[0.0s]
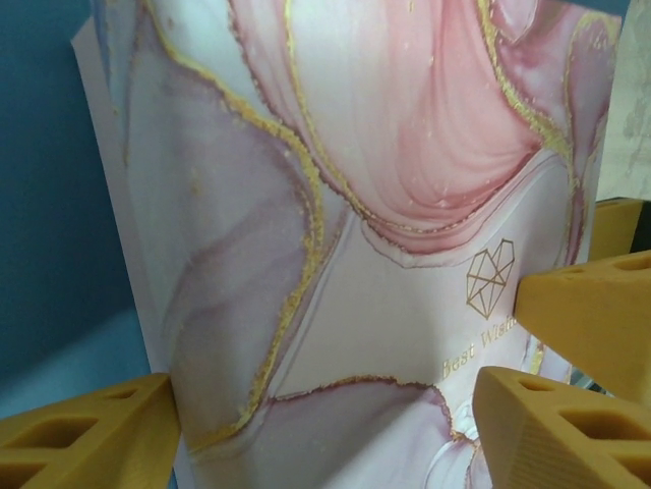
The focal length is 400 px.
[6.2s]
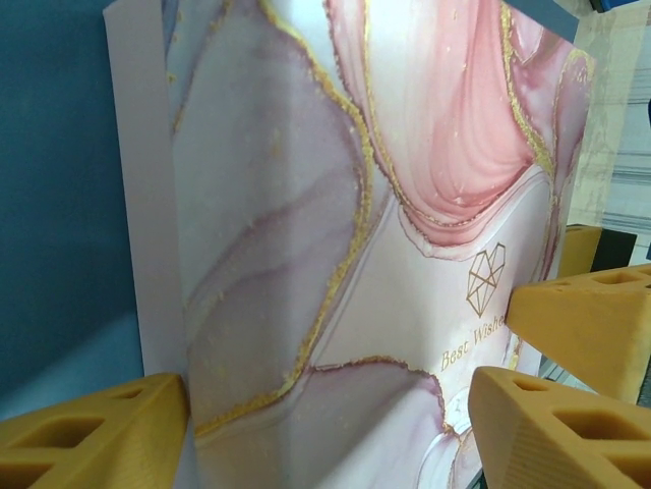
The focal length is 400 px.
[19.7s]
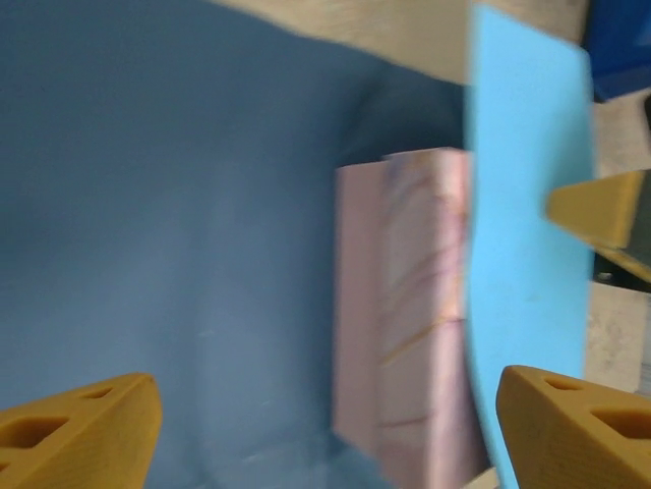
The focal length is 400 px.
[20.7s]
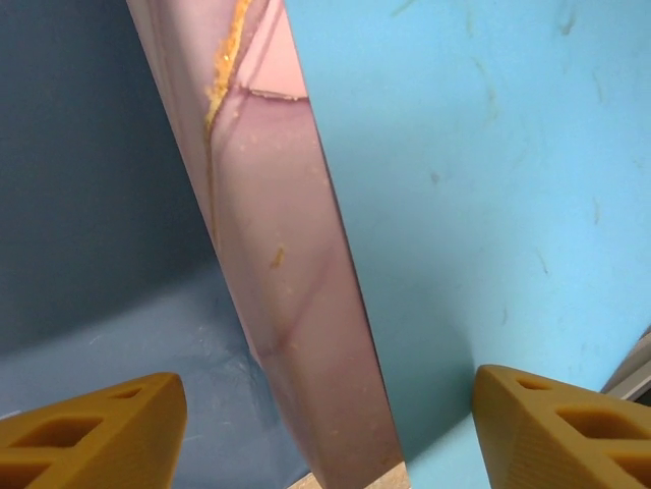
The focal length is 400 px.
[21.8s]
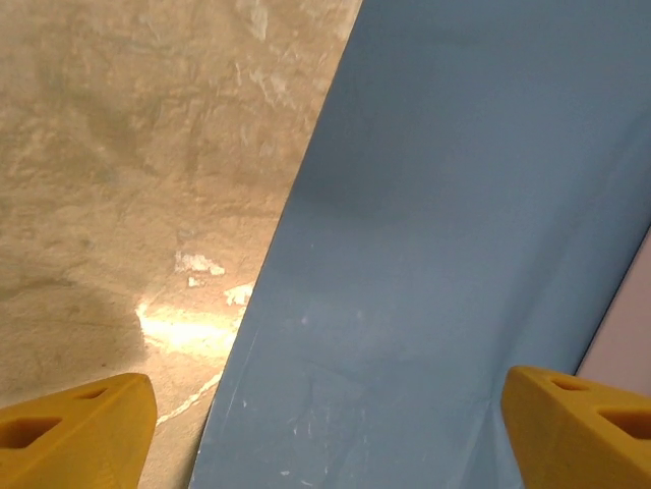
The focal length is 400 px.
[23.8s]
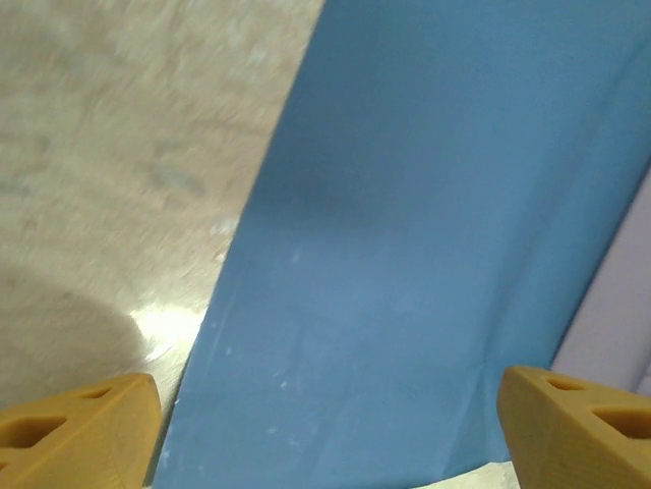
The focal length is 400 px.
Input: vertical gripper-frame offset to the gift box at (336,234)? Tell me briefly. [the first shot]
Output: Estimate: 0.044 meters up.
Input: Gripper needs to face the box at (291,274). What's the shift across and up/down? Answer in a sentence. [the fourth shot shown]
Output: 0.006 meters to the left and 0.038 meters up should do it.
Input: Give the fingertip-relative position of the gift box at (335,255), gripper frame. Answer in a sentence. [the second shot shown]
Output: I'd say 0.001 meters to the right, 0.043 meters up and 0.015 meters back.
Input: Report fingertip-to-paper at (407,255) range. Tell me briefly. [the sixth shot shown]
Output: 0.061 meters in a straight line.
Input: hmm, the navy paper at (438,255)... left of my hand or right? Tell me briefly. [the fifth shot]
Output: That's right.
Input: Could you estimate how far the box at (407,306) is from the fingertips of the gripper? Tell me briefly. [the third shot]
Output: Roughly 0.085 meters.
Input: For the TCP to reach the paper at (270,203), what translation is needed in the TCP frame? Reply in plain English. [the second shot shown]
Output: 0.008 meters to the left, 0.053 meters up and 0.019 meters back, gripper frame.
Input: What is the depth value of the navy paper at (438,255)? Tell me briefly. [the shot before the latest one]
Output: Its depth is about 0.145 meters.
